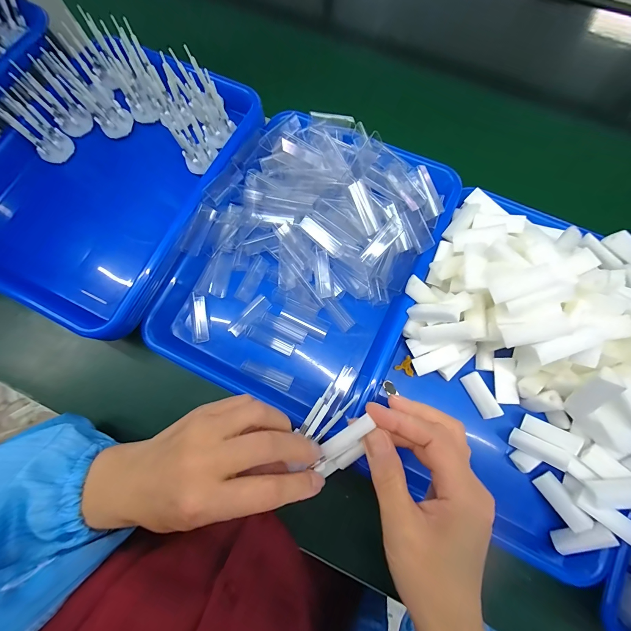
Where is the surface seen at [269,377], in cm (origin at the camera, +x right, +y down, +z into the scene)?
(-5.1, 6.8, 32.0)

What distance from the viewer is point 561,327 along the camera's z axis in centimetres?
22.5

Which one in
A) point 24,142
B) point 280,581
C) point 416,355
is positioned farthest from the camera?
point 24,142

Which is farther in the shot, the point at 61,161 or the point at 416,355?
the point at 61,161

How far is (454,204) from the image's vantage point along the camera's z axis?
1.090 feet

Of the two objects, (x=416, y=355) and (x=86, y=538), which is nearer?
(x=86, y=538)

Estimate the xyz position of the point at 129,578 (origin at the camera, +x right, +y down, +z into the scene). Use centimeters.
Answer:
(-11.4, 16.1, 18.0)

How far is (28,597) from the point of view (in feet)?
0.50

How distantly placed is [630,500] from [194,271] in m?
0.46

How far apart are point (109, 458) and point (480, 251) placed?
34.8 centimetres

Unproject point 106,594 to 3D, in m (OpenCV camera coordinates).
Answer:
(-0.119, 0.158, 0.167)

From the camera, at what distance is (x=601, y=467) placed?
0.26m

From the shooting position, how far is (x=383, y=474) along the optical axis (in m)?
0.19

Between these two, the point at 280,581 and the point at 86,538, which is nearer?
the point at 86,538

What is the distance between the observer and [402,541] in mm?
175

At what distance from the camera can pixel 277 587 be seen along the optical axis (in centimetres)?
22.4

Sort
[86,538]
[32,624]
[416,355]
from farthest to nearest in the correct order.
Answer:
[416,355] → [86,538] → [32,624]

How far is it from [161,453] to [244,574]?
0.11 metres

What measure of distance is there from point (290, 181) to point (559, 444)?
37.7cm

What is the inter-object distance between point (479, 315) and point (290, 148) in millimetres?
258

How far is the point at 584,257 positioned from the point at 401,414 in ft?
0.70

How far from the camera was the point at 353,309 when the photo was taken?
1.079 feet

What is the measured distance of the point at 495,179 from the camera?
106.2cm
